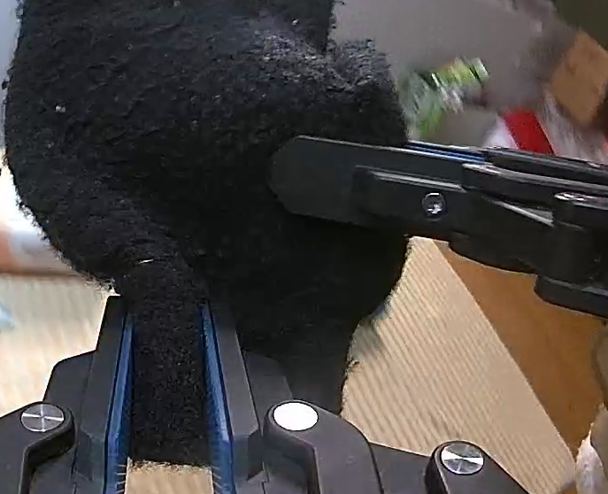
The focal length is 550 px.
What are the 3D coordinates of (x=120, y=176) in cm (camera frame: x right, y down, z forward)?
(-4.2, -1.6, 11.8)

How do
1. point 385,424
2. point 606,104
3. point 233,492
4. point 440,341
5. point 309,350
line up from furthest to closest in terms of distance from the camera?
1. point 606,104
2. point 440,341
3. point 385,424
4. point 309,350
5. point 233,492

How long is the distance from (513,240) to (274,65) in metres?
0.074

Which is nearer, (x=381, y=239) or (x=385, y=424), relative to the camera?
(x=381, y=239)

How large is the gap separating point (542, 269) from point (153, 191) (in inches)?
3.32

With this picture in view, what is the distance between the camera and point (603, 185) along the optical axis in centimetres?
13.9

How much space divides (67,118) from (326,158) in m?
0.062

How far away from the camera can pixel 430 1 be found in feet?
2.942

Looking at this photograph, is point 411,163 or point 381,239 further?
point 381,239

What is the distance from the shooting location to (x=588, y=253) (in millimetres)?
85

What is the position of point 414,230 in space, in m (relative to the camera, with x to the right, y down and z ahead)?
(0.024, -0.003, 0.118)

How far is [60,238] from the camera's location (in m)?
0.112

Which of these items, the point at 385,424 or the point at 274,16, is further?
the point at 385,424

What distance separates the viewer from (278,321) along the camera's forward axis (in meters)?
0.137

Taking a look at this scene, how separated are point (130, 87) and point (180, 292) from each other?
5.1 cm

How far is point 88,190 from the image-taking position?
114 mm

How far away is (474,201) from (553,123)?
4.294 feet

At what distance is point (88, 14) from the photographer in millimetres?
130

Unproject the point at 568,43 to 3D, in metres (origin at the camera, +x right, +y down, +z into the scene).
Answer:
(0.670, -0.449, 1.150)

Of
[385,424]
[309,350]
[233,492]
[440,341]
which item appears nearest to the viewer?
[233,492]

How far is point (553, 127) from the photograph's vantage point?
4.081ft

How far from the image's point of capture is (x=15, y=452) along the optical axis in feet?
0.215

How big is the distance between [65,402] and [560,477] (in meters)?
0.518
